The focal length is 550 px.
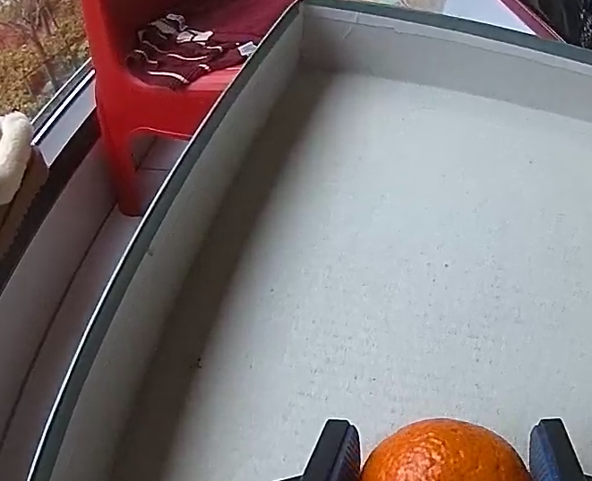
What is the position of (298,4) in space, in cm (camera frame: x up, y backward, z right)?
(10.1, -22.4, -0.4)

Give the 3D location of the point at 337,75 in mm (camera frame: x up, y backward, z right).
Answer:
(74, -243, 16)

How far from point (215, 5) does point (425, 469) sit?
884 mm

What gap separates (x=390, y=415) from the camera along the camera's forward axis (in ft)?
0.460

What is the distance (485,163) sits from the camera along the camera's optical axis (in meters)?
0.202

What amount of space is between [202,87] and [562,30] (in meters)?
0.530

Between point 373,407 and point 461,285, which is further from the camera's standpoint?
point 461,285

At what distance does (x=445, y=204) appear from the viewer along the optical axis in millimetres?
189

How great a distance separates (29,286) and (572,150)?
80.1 centimetres

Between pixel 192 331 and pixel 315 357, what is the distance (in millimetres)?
38

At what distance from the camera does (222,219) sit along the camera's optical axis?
0.189 metres

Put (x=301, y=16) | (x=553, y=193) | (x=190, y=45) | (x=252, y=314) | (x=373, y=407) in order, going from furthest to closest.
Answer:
1. (x=190, y=45)
2. (x=301, y=16)
3. (x=553, y=193)
4. (x=252, y=314)
5. (x=373, y=407)

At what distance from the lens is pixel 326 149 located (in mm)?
210

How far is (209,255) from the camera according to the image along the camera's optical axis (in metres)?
0.180

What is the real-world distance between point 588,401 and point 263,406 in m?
0.092

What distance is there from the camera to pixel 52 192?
2.735 ft

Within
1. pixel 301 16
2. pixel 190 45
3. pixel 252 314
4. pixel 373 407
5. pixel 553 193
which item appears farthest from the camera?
pixel 190 45

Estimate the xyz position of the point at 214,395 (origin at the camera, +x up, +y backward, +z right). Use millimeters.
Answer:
(-42, -148, -24)

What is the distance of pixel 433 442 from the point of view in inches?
3.98

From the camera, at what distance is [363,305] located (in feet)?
0.536

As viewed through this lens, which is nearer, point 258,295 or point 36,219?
point 258,295

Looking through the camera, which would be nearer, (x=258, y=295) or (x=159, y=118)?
(x=258, y=295)

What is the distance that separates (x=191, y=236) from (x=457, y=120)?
121mm
